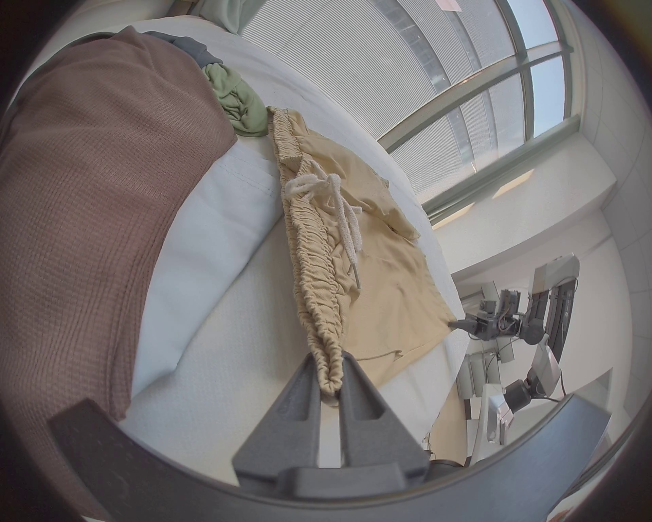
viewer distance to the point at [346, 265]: 12.3 cm.
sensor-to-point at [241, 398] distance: 8.4 cm.
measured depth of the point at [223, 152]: 13.0 cm.
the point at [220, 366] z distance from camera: 8.5 cm.
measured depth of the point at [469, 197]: 158.2 cm.
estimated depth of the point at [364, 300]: 18.9 cm.
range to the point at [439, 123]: 104.5 cm.
